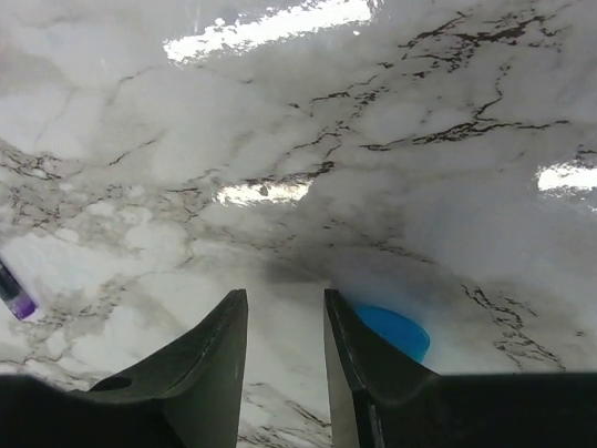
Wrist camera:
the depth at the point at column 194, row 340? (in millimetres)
96 mm or so.

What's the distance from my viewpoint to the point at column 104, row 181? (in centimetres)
Estimated at 16.3 cm.

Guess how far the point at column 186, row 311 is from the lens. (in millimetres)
The depth is 185 mm.

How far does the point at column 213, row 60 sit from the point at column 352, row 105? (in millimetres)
~41 mm

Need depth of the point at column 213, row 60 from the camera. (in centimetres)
Somewhere near 12.2 cm.

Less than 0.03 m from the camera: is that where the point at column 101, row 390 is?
no

